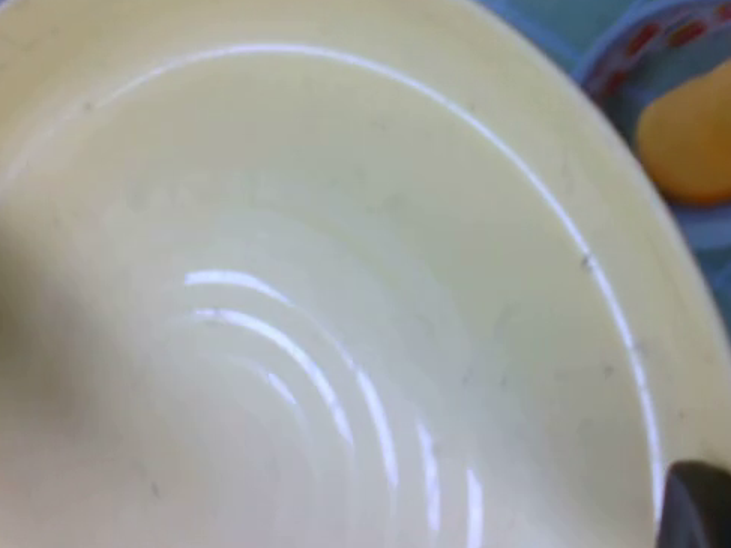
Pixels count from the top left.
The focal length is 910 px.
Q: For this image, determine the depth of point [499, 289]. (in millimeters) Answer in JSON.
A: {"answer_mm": 147}
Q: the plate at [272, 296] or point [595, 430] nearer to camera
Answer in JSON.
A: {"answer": "point [595, 430]"}
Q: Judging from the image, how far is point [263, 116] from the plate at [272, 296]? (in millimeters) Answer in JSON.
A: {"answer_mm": 33}
